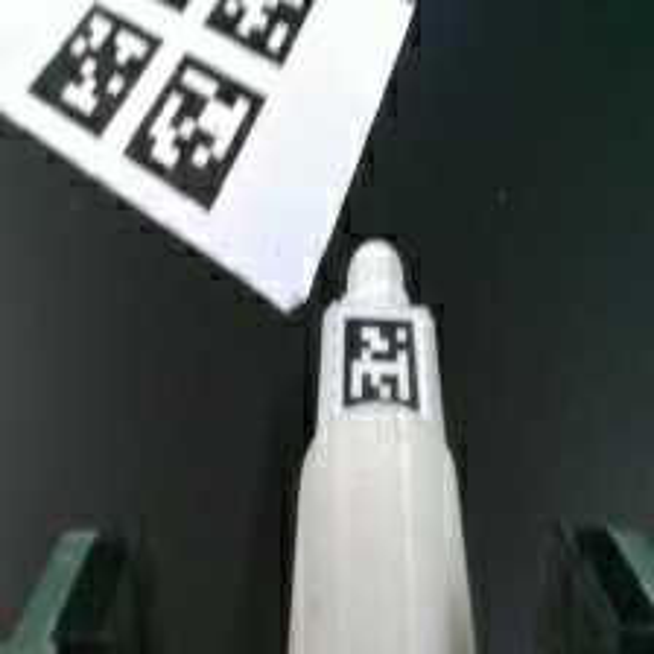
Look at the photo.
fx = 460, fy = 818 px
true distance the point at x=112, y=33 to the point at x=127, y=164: 6.2 centimeters
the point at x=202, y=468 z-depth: 15.2 centimeters
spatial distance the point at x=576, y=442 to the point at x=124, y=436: 15.2 centimeters
